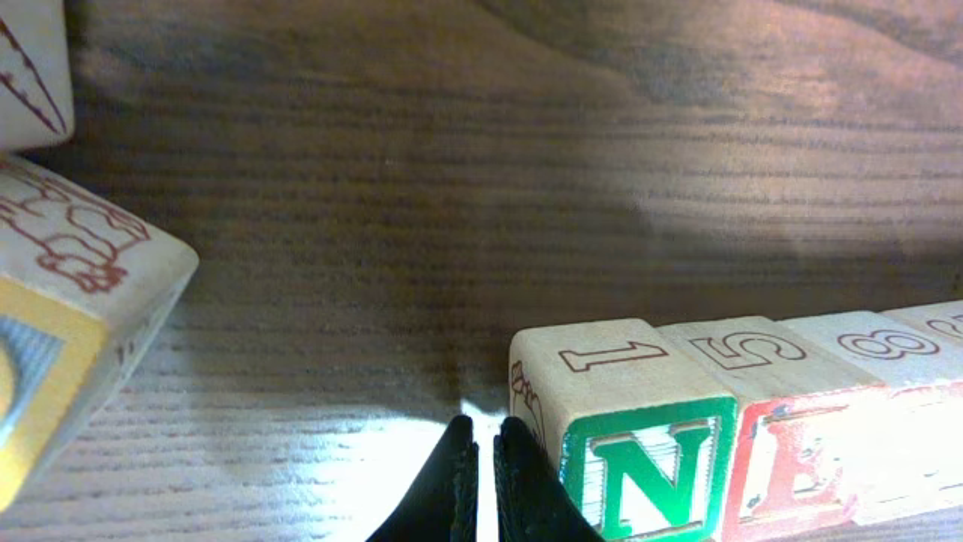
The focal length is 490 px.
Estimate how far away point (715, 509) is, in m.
0.087
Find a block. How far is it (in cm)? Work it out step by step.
Position in the image: (620, 404)
Edges: (531, 429), (733, 429)
Size in pixels = 733 − 531 = 202 px
Actual size ≈ 3.4 cm
Depth = focal length × actual size / size in pixels = 490 × 3.4 / 202 = 8.2 cm
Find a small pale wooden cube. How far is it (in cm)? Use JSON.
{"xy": [35, 68], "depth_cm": 6.3}
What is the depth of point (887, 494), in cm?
9.8
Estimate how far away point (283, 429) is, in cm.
9.5
